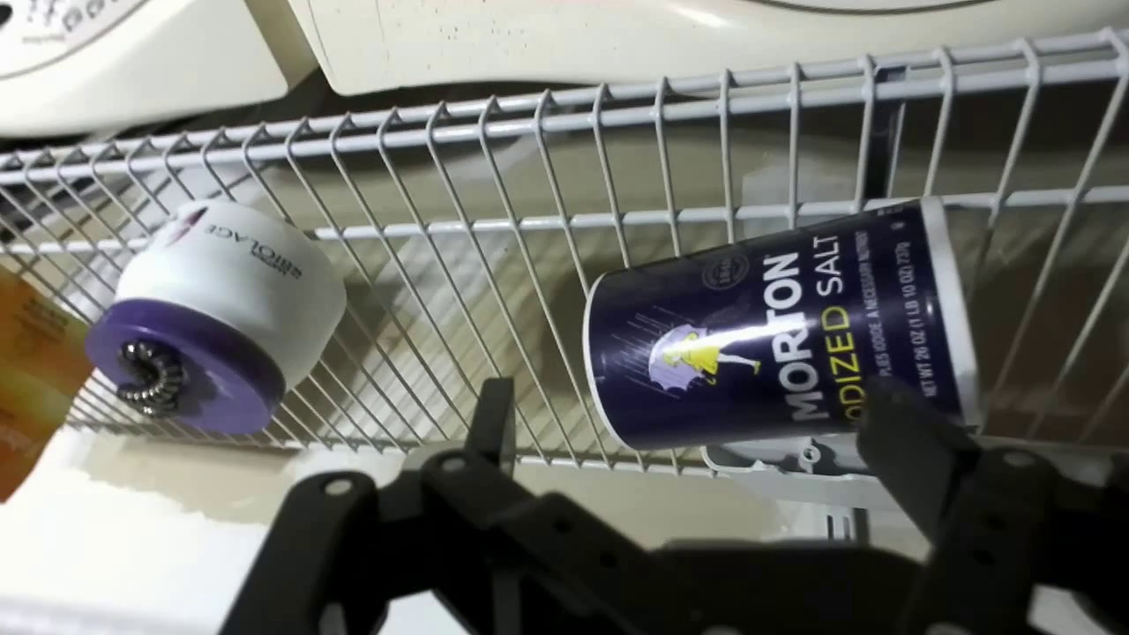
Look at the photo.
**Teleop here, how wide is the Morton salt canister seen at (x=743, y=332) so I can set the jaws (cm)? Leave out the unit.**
7.6

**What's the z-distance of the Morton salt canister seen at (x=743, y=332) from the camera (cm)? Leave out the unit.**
23.4

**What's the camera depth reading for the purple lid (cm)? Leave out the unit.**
32.0

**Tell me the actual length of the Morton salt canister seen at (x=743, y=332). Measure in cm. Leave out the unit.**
13.4

